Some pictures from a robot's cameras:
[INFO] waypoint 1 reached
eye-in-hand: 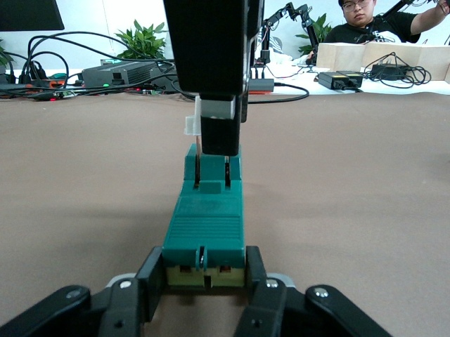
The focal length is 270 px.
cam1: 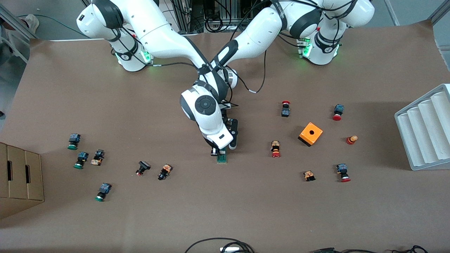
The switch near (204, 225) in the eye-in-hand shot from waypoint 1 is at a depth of 15.5 centimeters.
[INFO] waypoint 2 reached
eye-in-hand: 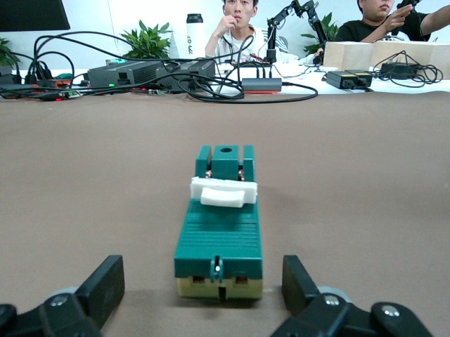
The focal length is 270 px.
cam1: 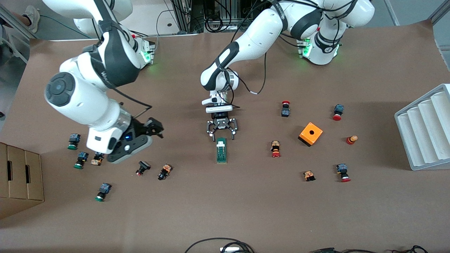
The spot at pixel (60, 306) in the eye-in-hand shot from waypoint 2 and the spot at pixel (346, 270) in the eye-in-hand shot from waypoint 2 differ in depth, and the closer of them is the spot at pixel (60, 306) in the eye-in-hand shot from waypoint 2.
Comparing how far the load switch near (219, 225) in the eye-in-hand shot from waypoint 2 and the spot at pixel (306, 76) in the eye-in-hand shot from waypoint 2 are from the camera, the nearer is the load switch near (219, 225) in the eye-in-hand shot from waypoint 2.
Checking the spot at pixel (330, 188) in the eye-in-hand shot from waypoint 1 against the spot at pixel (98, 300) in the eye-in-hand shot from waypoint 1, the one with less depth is the spot at pixel (98, 300) in the eye-in-hand shot from waypoint 1.
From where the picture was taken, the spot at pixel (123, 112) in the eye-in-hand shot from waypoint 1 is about 50.0 centimeters away.
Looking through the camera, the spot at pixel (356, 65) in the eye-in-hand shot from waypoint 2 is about 90.3 centimeters away.
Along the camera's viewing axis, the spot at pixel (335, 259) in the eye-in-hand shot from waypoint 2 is 16.5 centimeters out.
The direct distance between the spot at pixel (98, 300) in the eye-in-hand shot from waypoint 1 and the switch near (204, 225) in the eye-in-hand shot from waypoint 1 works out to 6.3 centimeters.
